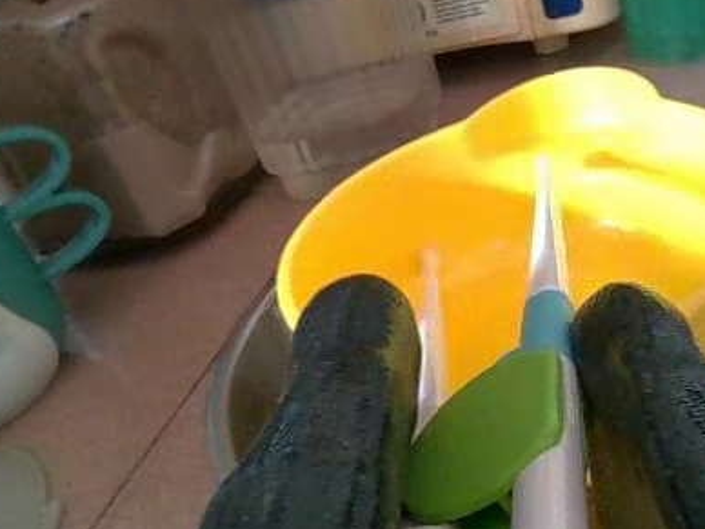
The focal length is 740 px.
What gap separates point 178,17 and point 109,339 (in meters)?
0.133

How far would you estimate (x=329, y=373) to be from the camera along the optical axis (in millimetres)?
76

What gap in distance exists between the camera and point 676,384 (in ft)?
0.230

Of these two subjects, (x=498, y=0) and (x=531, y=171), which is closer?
(x=531, y=171)

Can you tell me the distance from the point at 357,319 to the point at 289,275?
8.0 centimetres

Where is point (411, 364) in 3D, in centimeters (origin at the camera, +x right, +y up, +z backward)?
(0.7, -1.2, -8.8)

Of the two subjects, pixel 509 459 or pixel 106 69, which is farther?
pixel 106 69

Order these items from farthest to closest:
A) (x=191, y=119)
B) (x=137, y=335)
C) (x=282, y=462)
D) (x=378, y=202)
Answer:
(x=191, y=119) → (x=137, y=335) → (x=378, y=202) → (x=282, y=462)

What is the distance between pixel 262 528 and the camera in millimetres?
59

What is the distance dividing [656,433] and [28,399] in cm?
24.9

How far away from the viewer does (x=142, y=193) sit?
31.9 centimetres

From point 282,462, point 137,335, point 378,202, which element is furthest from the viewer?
point 137,335

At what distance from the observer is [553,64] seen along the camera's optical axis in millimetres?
363

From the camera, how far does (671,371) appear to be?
7.2cm

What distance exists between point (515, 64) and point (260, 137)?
14.5 centimetres

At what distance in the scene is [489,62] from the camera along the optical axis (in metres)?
0.389

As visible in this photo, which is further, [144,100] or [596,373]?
[144,100]

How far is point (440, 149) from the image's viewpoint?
0.206m

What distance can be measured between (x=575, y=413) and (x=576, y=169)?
0.431ft

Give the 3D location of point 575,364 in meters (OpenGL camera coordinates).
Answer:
(0.029, -0.013, -0.091)

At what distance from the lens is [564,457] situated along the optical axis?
2.96 inches

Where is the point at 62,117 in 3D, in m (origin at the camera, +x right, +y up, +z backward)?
(-0.113, 0.058, -0.301)

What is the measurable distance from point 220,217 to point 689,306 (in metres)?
0.258
